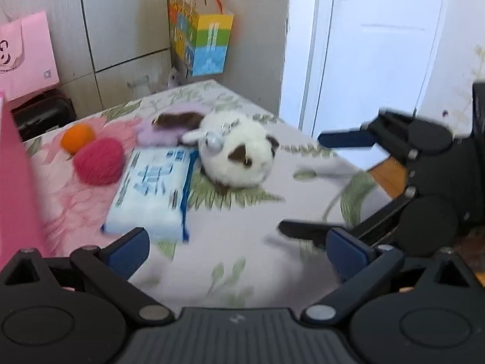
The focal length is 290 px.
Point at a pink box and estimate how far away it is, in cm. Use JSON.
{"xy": [23, 227], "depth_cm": 17.1}
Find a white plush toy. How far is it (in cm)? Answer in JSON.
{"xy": [237, 151], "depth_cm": 26.8}
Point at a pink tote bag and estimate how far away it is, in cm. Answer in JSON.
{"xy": [11, 58], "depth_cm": 61.3}
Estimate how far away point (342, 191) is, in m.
0.301
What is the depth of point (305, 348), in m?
0.048
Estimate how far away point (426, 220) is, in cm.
14.2
